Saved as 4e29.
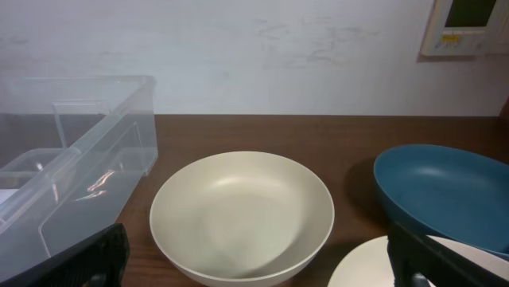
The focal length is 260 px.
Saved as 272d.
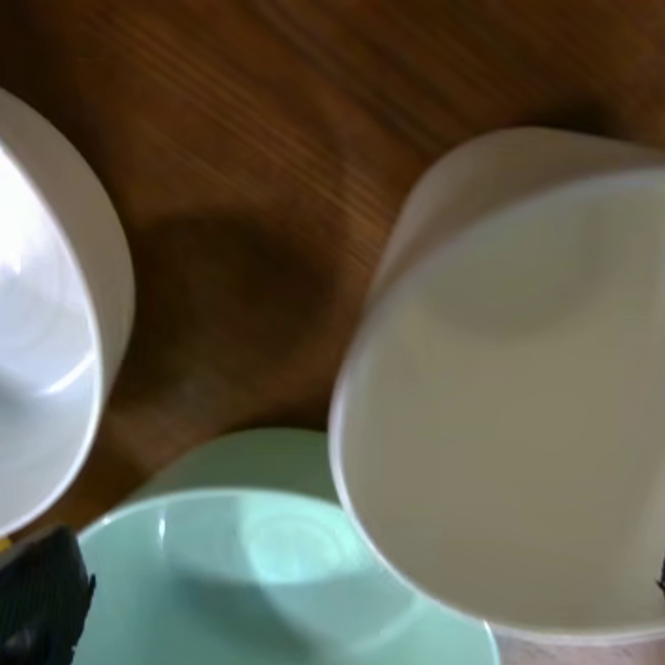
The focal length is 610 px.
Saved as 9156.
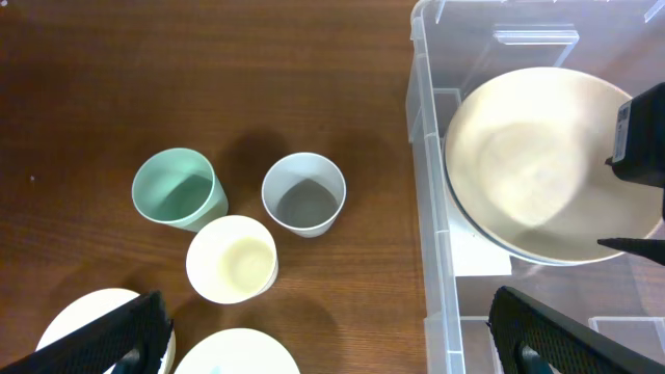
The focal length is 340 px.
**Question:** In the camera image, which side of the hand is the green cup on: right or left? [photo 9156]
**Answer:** Left

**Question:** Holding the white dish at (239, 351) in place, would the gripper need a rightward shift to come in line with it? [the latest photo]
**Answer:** No

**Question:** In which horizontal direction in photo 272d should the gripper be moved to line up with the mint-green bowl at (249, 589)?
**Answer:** Left

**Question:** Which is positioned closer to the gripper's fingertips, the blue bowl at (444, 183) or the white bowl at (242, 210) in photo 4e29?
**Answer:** The white bowl

